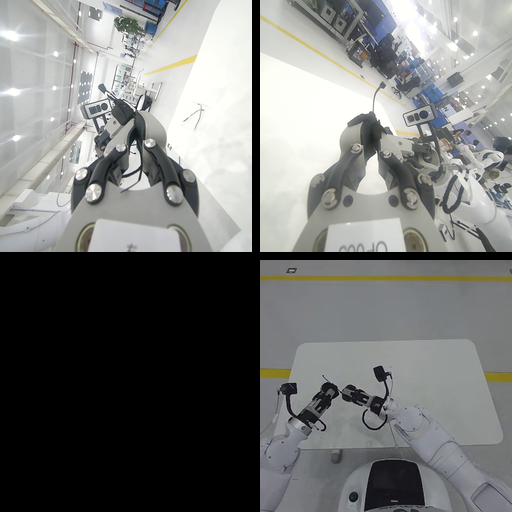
- Need depth of the surface at 361,138 from the camera. Use cm.
- Around 12.8 cm.
- Is the surface at 291,114 less than 51 cm away from where the picture was taken?
- Yes.
- The surface at 305,71 and the surface at 269,21: how much farther off is the second one, in cm?
- Around 84.3 cm.
- the surface at 373,87 or the surface at 374,192 nearer to camera
- The surface at 374,192.
- Tell me how far into the scene the surface at 453,105 sits, measured from the camera. Use cm.
- Around 724.9 cm.
- Measure the straight-line distance from the surface at 453,105 to the surface at 305,71. Use cm.
- Around 825.4 cm.
- How far from the surface at 373,87 is the surface at 374,192, in cm?
- Around 304.9 cm.
